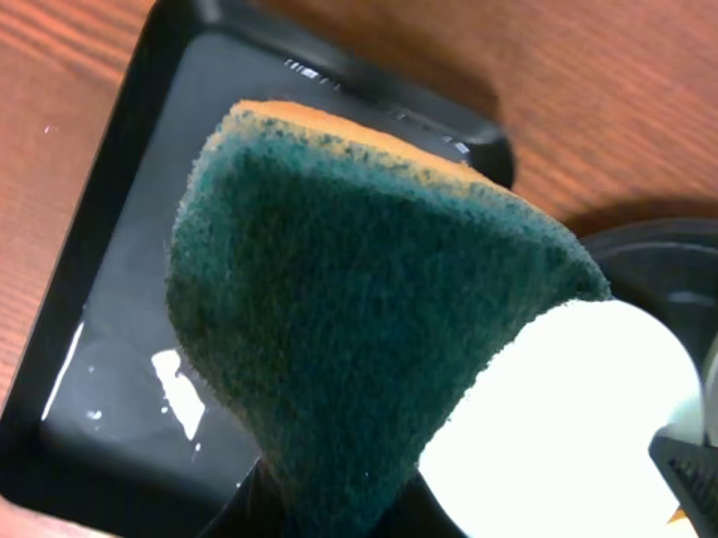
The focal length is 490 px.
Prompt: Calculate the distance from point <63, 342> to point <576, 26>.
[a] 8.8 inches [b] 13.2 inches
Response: b

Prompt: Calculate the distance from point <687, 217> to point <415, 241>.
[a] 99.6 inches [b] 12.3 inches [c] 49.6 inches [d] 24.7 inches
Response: b

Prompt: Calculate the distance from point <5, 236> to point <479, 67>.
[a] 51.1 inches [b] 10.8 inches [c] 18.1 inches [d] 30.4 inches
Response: b

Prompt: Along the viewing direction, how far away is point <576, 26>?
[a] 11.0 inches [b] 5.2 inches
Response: a

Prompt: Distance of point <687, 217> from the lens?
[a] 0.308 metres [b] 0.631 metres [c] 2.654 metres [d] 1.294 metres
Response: a

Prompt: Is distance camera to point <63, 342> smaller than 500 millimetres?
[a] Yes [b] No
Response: a

